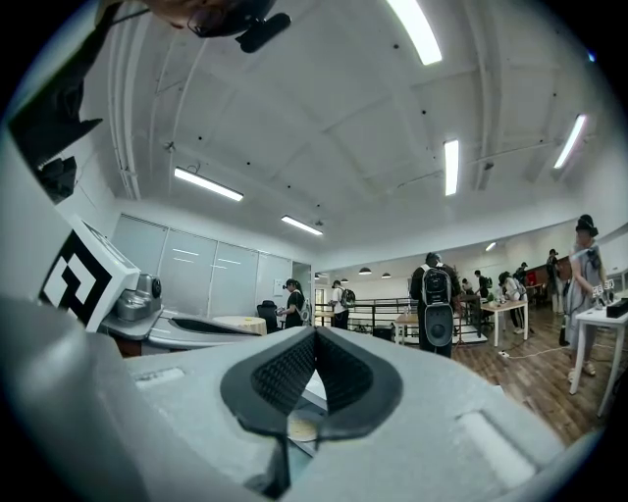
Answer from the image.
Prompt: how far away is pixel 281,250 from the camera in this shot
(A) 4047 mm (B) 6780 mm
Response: A

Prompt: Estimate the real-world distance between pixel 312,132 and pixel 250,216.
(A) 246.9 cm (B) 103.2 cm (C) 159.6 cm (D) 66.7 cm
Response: A

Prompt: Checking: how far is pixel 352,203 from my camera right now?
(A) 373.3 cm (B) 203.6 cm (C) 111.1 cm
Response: A

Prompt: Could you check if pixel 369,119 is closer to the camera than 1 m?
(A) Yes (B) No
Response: B

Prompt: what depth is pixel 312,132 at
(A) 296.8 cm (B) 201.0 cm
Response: B

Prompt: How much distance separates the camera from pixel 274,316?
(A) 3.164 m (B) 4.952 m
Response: A

